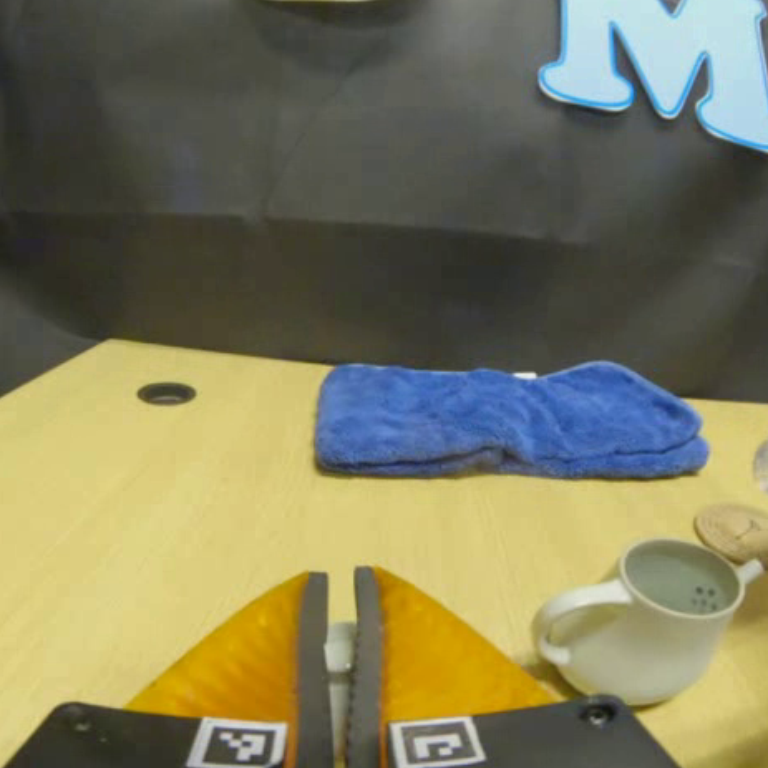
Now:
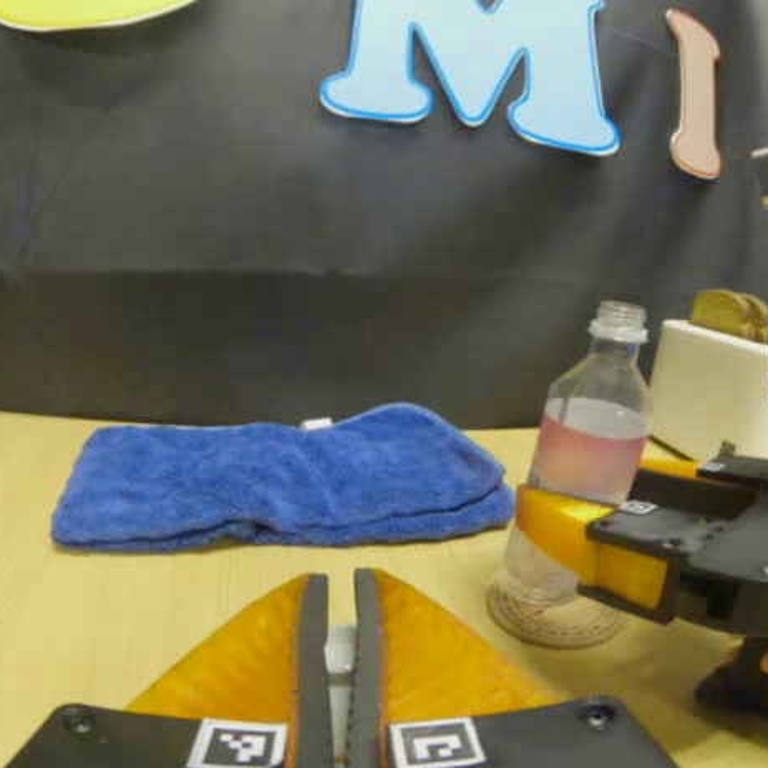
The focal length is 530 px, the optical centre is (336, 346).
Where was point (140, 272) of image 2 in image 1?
[377, 228]
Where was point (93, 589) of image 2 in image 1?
[367, 510]
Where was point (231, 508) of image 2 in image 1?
[489, 435]
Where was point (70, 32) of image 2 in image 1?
[307, 2]
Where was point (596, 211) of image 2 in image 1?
[766, 204]
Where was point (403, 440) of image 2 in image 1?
[608, 394]
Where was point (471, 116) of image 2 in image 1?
[667, 110]
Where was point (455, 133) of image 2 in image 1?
[652, 124]
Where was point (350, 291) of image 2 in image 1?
[564, 258]
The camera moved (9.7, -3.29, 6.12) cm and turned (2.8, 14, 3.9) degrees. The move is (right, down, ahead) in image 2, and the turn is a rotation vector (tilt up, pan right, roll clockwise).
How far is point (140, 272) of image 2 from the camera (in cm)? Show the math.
Same point in image 1: (377, 228)
Lens distortion: too large to triangulate
Estimated depth: about 51.4 cm
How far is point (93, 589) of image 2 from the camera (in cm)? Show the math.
Same point in image 1: (367, 510)
Lens distortion: too large to triangulate
Estimated depth: about 27.5 cm
